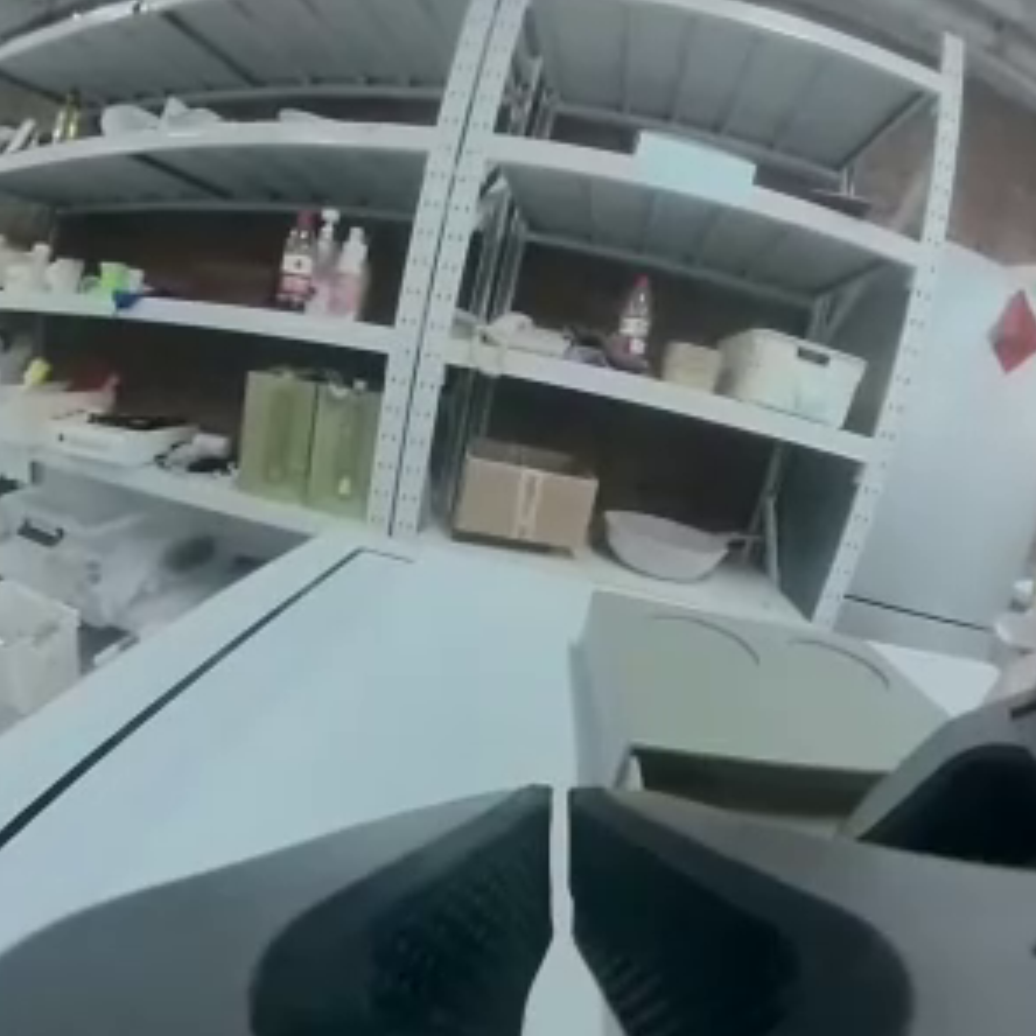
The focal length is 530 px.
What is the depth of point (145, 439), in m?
1.165
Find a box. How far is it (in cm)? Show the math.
Position in the image: (523, 491)
Opposite edges: (462, 485), (593, 506)
Size in pixels = √((593 - 462)² + (506 - 485)²) = 133 px
Actual size ≈ 28.0 cm
Depth = focal length · actual size / size in pixels = 530 · 28.0 / 133 = 111.6 cm
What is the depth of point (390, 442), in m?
1.069
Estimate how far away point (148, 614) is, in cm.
130.1
